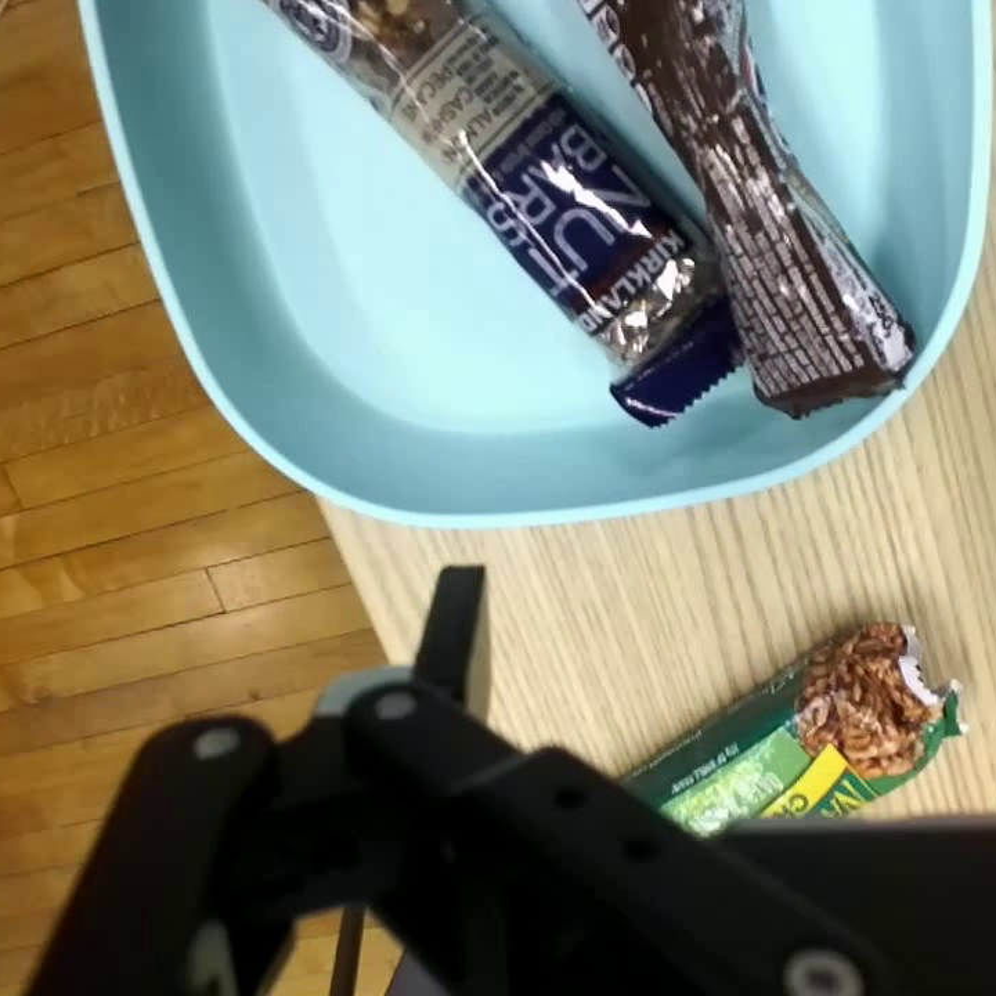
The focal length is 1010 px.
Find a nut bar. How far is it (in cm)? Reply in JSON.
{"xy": [423, 53], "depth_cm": 22.1}
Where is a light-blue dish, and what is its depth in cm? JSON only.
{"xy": [392, 361], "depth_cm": 27.5}
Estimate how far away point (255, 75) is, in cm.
25.1
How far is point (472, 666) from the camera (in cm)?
13.0
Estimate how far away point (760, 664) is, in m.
0.290
